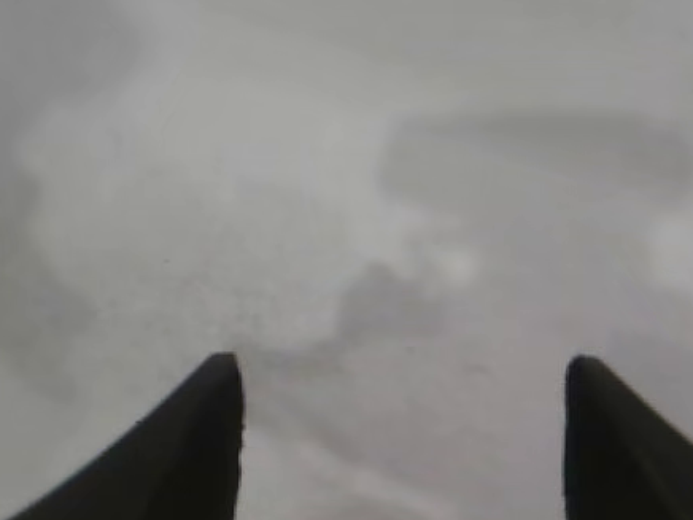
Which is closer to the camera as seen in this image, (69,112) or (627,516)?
(627,516)

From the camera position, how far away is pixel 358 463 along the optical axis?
26.4cm

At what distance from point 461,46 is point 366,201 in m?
0.058

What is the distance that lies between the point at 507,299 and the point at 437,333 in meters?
0.024

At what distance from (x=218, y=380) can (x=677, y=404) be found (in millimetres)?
175

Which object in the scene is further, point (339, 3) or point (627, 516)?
point (339, 3)

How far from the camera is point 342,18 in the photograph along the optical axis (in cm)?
26.5

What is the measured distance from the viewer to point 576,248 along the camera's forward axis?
0.813 feet

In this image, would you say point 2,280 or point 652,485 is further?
point 2,280

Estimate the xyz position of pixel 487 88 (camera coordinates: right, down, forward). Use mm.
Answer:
(45, -55, 254)

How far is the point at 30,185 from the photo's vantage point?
0.955 ft

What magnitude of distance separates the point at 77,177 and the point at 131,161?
0.80 inches

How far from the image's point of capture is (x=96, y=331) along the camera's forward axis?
285 millimetres

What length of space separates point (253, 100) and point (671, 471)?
8.26 inches

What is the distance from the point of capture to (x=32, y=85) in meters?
0.291

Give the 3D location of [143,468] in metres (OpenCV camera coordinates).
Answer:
(-0.021, 0.022, 0.091)

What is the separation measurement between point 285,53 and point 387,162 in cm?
5.1

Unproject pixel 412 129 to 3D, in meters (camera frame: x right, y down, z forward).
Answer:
(0.021, -0.042, 0.260)

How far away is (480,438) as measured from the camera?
0.255 metres

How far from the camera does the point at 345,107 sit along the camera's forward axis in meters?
0.265

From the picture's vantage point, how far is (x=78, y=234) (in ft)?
0.941
